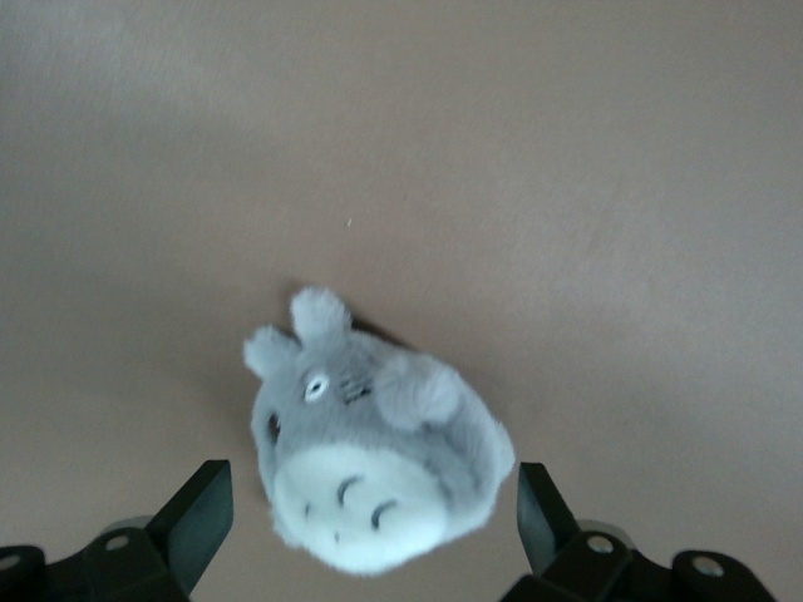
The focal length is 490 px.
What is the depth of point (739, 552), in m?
0.25
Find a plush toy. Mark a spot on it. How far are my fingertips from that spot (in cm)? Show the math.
Where the fingertips would meet: at (374, 490), depth ≈ 16.4 cm
Plush toy: at (385, 460), depth ≈ 14.8 cm
Ahead = object depth − fingertip depth = 14.8 − 16.4 = -1.6 cm
Right of the fingertips ≈ 0.4 cm
Down from the fingertips ≈ -1.5 cm
Total distance = √(ahead² + right² + down²) = √((-1.6)² + 0.4² + (-1.5)²) = 2.2 cm
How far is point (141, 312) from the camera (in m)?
0.20
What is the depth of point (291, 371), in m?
0.17
